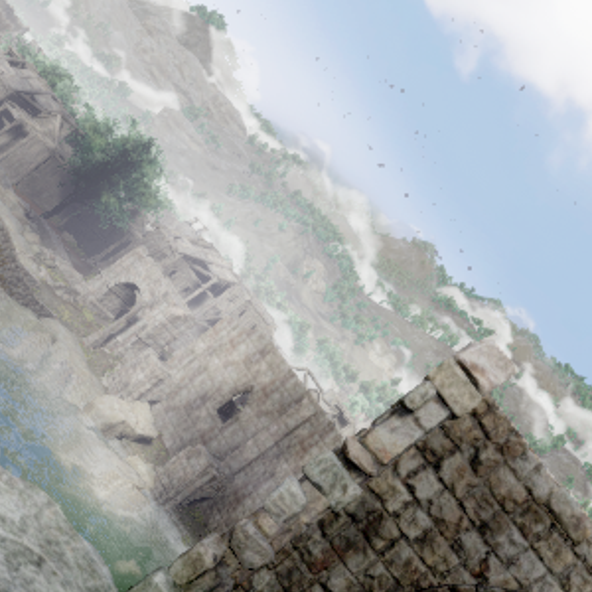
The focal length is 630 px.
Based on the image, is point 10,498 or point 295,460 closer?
point 10,498

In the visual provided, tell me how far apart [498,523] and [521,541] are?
38 centimetres

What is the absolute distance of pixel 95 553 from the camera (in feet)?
17.0

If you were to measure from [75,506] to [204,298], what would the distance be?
34736 millimetres

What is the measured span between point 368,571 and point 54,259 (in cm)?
5134

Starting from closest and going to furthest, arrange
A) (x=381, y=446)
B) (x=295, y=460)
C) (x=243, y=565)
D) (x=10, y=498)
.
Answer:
(x=10, y=498) < (x=243, y=565) < (x=381, y=446) < (x=295, y=460)

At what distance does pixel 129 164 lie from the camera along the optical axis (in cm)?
6638

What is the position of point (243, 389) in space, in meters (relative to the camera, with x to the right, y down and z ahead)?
(-3.32, 6.51, 41.98)

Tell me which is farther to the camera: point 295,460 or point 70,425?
point 295,460

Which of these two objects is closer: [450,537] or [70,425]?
[450,537]

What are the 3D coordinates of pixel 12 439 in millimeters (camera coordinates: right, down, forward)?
(-13014, 6904, 30040)

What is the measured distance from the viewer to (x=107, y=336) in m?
47.6

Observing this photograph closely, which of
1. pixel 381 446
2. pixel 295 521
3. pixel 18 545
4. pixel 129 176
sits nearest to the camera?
pixel 18 545

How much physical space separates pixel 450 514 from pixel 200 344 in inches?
1504

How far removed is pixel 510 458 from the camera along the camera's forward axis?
25.7 feet

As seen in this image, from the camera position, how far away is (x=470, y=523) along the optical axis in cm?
768

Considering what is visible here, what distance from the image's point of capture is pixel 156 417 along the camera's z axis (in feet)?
141

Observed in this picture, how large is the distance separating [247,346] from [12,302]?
1447 cm

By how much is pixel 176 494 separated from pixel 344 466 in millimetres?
31837

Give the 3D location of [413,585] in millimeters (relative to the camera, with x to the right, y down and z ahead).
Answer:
(1522, 3757, 7567)

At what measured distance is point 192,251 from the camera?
62.5 meters

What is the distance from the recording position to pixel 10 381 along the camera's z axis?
113ft

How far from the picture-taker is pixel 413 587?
7.56 meters
